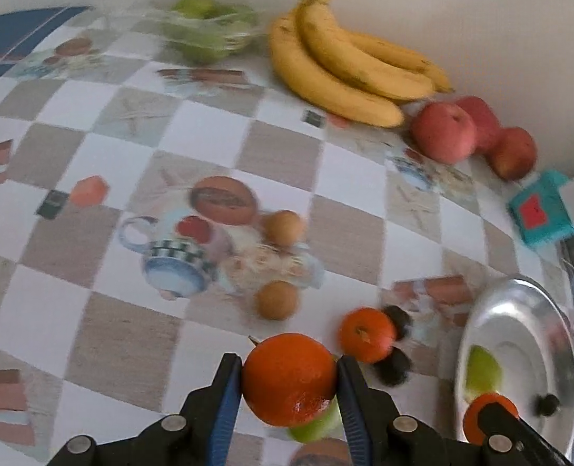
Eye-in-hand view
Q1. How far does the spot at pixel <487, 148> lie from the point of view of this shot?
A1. Approximately 35.1 cm

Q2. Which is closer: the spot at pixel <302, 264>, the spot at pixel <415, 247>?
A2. The spot at pixel <302, 264>

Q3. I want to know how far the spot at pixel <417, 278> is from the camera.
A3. Approximately 25.2 cm

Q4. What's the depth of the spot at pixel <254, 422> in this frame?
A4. Approximately 17.0 cm

